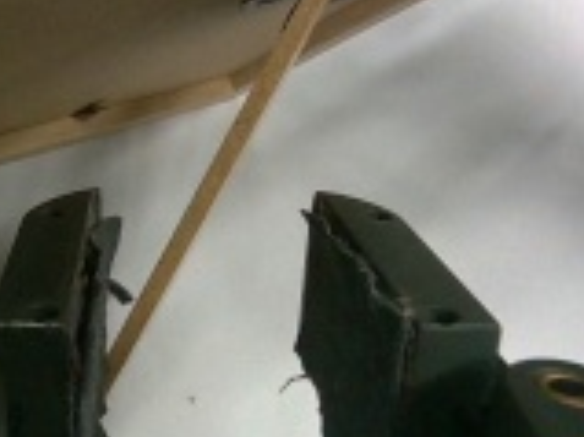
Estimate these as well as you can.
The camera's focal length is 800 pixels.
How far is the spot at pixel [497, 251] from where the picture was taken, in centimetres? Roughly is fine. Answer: The spot at pixel [497, 251] has a depth from the camera of 22 centimetres.
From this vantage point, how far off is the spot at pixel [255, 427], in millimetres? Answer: The camera is separated from the spot at pixel [255, 427] by 153 millimetres.
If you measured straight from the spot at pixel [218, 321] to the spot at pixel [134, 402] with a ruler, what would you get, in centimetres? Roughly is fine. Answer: The spot at pixel [134, 402] lies at a distance from the spot at pixel [218, 321] of about 3 centimetres.
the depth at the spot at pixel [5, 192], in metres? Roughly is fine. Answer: The spot at pixel [5, 192] has a depth from the camera of 0.15 metres.
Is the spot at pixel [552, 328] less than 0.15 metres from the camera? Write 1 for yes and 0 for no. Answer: 0
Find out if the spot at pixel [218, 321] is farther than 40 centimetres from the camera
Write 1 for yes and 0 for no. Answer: 0
